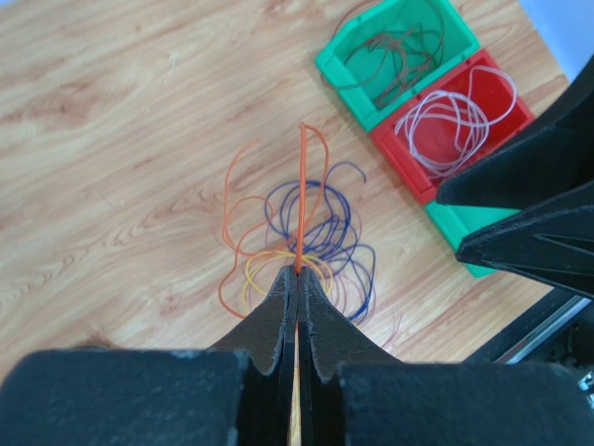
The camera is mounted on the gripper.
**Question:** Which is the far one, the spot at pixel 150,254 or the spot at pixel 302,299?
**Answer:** the spot at pixel 150,254

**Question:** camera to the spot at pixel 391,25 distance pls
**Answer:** 57.0 centimeters

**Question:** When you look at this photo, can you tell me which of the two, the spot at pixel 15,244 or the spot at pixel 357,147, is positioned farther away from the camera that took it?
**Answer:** the spot at pixel 357,147

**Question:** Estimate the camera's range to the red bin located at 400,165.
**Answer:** 53.0 centimeters

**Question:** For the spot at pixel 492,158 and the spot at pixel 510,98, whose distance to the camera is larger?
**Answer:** the spot at pixel 510,98

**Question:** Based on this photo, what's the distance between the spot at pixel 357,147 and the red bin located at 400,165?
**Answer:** 6.7 centimeters

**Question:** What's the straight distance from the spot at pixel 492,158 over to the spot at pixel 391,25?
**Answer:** 42.0 centimeters

